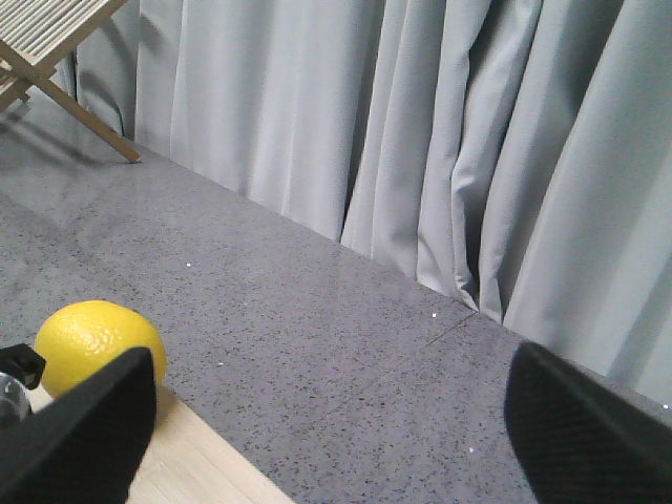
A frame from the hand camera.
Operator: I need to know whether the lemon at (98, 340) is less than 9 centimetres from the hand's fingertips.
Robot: No
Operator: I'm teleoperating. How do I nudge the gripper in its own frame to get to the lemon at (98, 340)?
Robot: 13.6 centimetres to the left, 8.6 centimetres down, 16.0 centimetres forward
